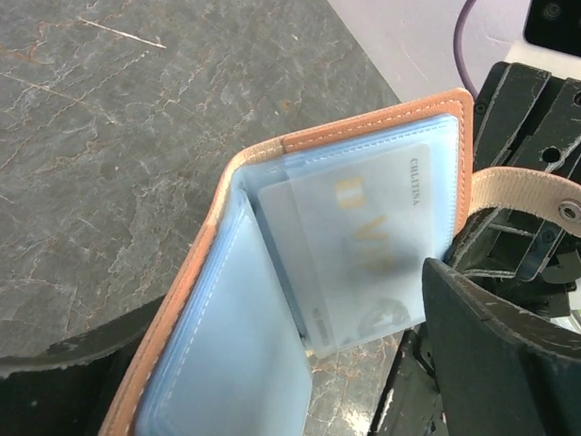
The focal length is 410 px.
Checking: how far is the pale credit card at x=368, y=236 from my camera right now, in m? 0.134 m
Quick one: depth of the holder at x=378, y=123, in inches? 4.5 in
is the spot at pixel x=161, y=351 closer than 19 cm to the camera yep
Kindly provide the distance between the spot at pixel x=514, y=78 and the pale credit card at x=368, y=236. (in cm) 12.9 cm
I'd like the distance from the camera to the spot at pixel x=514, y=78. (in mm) 192 mm
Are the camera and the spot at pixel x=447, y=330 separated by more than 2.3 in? yep
